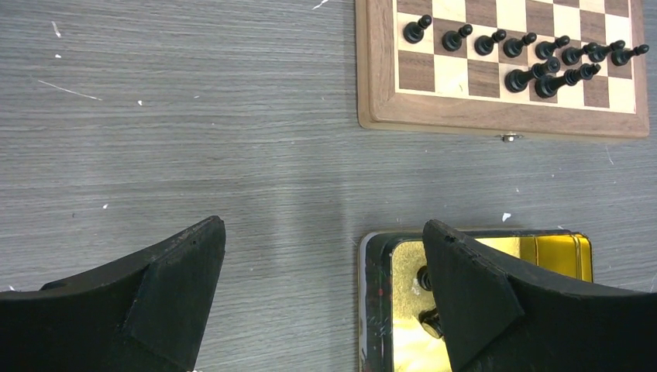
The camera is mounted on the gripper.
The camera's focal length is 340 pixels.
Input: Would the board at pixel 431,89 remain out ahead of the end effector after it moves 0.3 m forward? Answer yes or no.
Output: No
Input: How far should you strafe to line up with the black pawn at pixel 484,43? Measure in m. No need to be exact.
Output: Right 0.13 m
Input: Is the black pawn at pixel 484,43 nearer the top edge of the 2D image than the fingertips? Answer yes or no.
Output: Yes
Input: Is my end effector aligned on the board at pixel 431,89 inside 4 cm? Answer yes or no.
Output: No
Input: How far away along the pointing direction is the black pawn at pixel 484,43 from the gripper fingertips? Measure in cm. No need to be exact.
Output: 18 cm
